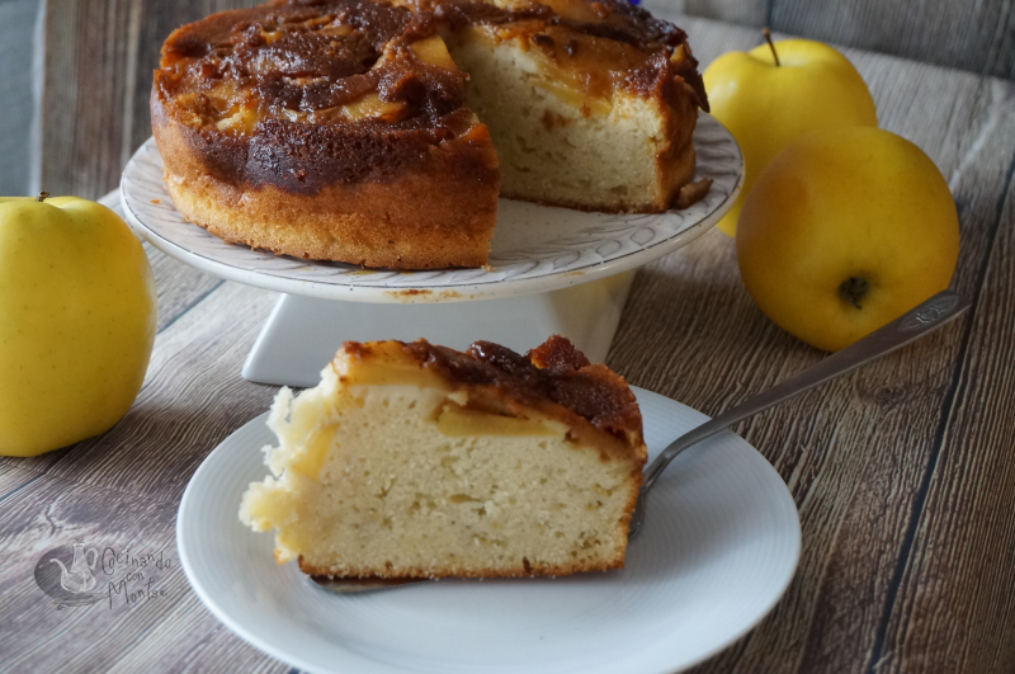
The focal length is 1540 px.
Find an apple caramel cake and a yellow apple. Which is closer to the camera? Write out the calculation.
Apple caramel cake: at (453, 466), depth: about 42.8 cm
Yellow apple: at (845, 234), depth: about 53.3 cm
Comparison: 42.8 < 53.3
Answer: apple caramel cake
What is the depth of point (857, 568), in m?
0.45
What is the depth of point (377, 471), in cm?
42.8
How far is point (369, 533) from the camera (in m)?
0.43
